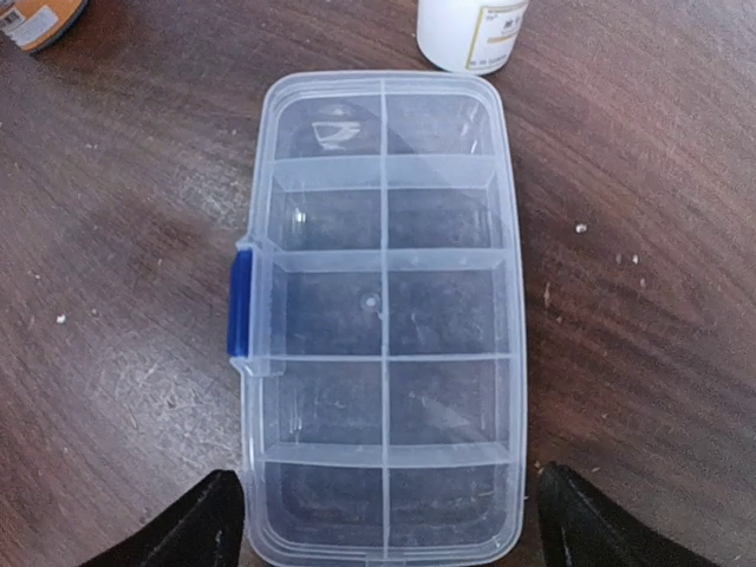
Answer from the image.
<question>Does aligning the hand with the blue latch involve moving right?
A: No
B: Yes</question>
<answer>A</answer>
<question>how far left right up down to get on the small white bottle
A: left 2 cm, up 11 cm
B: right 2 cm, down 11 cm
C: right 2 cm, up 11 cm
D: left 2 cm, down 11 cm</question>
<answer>C</answer>
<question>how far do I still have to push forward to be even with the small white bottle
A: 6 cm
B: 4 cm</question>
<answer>A</answer>
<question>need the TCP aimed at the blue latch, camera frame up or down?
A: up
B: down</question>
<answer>A</answer>
